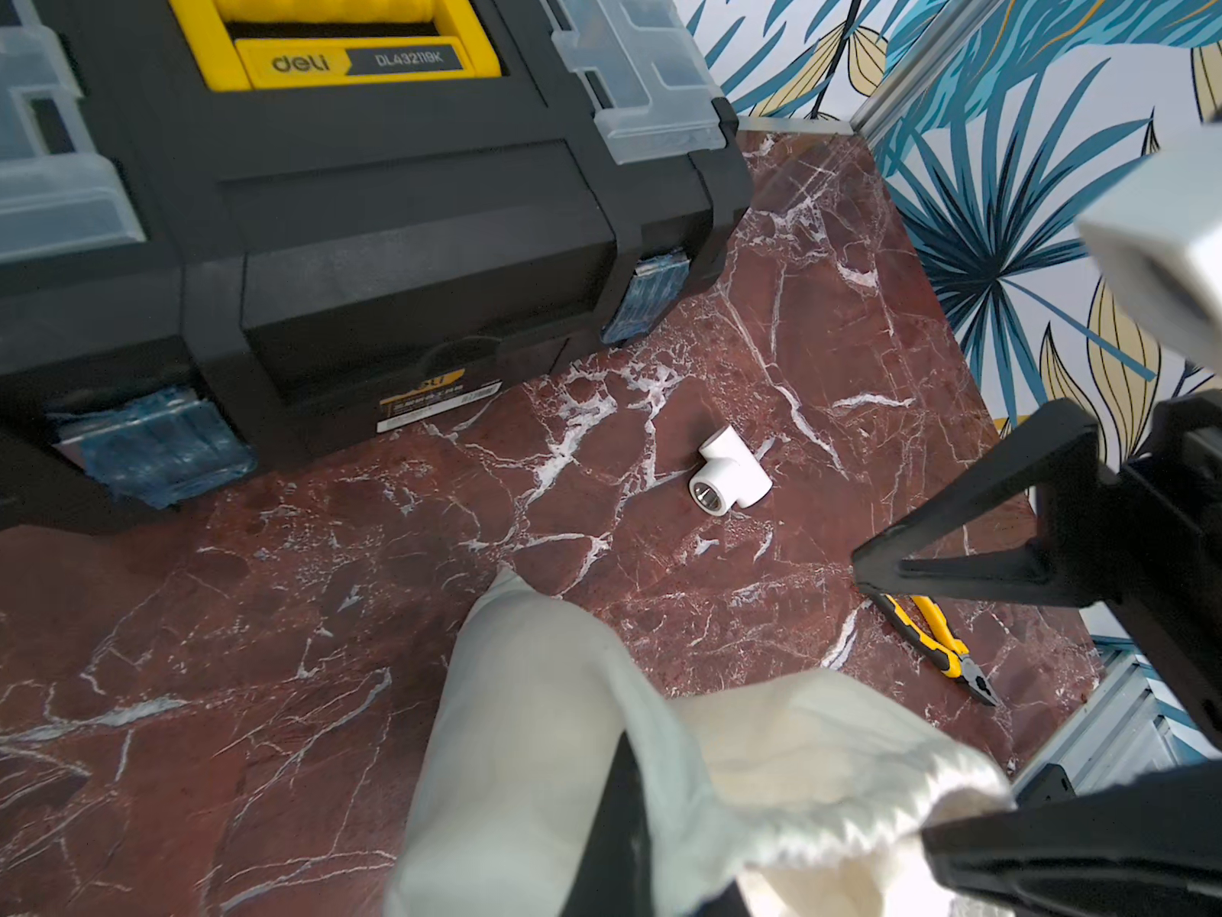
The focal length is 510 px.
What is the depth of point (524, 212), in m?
0.239
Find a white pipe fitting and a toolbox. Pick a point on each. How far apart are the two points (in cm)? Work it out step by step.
White pipe fitting: pixel (730, 482), depth ~ 41.9 cm
Toolbox: pixel (277, 224), depth ~ 18.9 cm
Gap in the image plane ~ 22.6 cm
Depth gap = 41.9 - 18.9 = 23.0 cm
Total distance = sqrt(gap in the image plane**2 + depth gap**2) = sqrt(22.6**2 + 23.0**2) = 32.2 cm
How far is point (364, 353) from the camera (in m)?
0.239
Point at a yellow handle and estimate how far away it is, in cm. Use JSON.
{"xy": [934, 616], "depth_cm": 50.2}
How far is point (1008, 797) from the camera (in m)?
0.112
